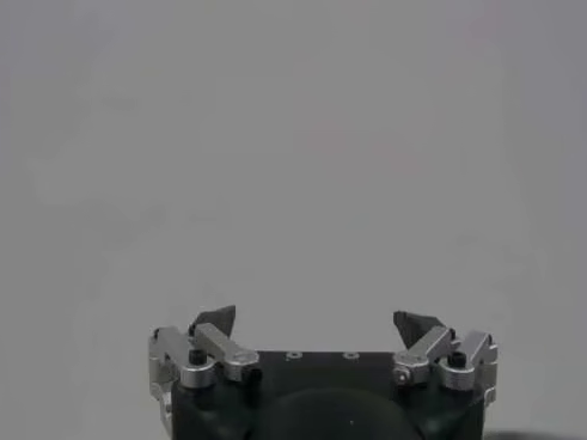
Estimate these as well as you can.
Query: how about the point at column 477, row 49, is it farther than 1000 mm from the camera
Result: Nope
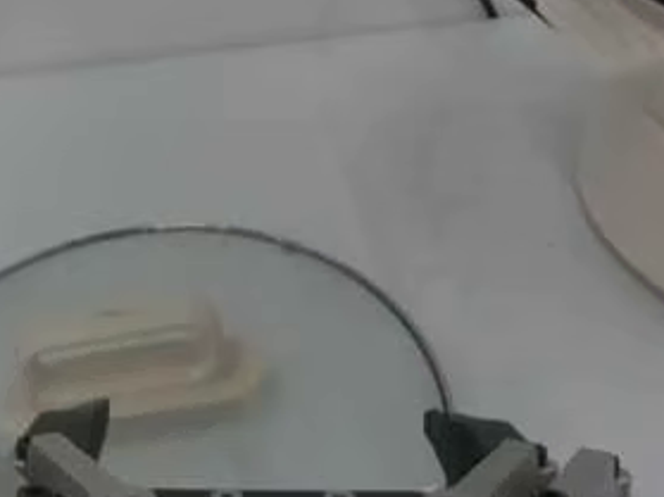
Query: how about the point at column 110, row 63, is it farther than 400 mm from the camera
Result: Yep
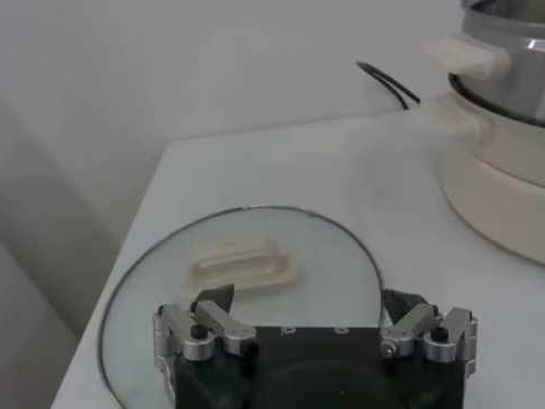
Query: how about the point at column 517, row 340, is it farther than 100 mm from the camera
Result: Yep
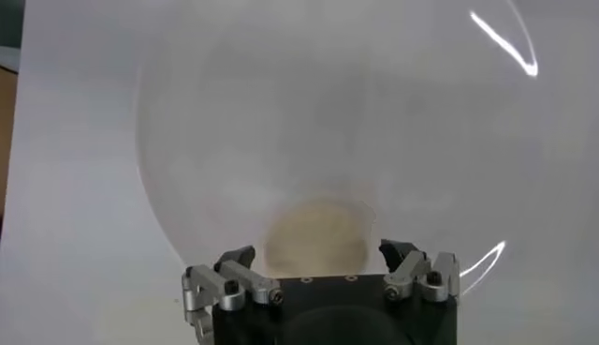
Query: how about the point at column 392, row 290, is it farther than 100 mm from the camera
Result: Yep
